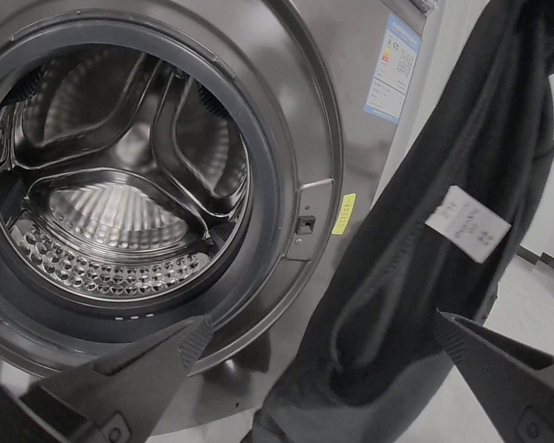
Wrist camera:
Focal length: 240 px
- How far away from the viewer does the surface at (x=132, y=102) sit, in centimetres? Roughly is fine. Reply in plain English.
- In this image, the depth of the surface at (x=132, y=102) is roughly 35 cm.
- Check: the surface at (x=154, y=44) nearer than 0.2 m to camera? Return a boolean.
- true
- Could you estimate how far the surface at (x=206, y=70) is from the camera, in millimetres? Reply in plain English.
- From where the picture was taken, the surface at (x=206, y=70) is about 149 mm away.
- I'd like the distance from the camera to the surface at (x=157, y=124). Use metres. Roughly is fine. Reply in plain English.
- In camera coordinates, the surface at (x=157, y=124) has a depth of 0.38 m.
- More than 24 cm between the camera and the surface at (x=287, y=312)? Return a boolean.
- true
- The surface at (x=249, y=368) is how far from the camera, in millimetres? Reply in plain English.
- Looking through the camera, the surface at (x=249, y=368) is about 353 mm away.
